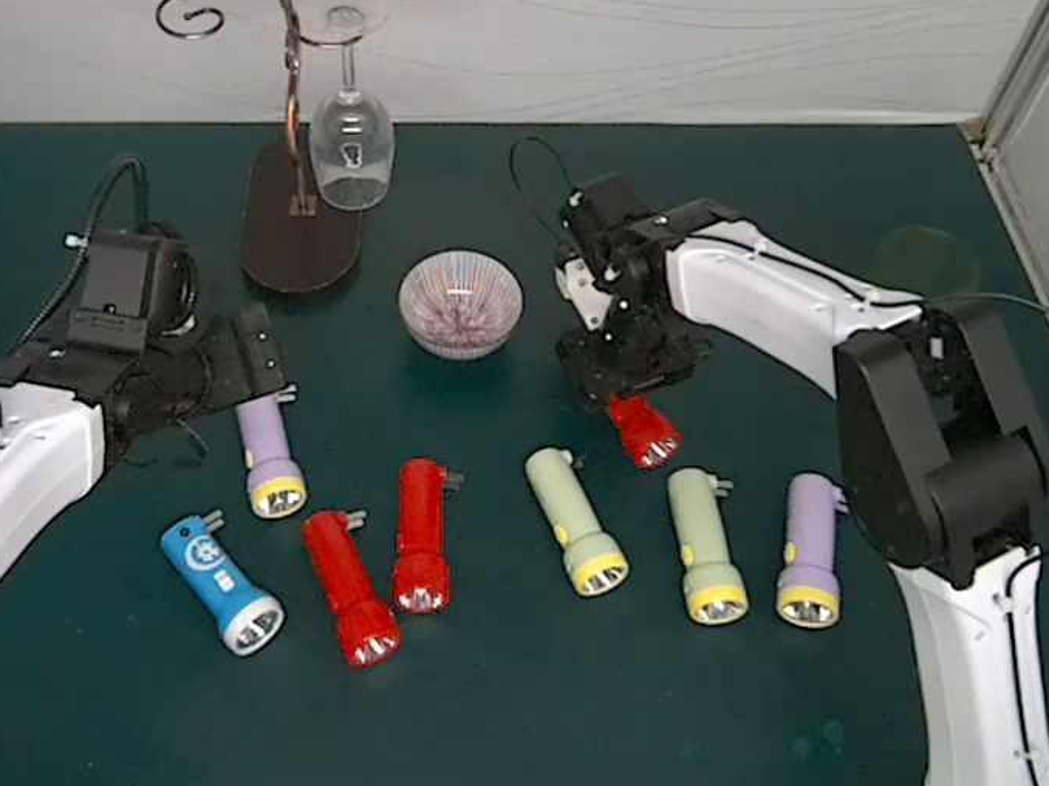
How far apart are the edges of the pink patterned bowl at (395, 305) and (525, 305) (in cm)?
12.1
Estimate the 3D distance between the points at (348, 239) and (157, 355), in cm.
41.4
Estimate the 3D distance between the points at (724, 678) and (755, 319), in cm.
34.3
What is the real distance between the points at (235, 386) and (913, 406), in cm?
44.7
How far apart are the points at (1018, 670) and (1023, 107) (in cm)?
77.6
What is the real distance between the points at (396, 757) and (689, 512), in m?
0.301
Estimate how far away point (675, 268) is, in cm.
75.2
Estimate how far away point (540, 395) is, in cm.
105.5
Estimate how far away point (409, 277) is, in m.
1.047
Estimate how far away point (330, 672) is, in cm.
86.9
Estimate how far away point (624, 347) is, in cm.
89.0
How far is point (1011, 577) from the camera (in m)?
0.605
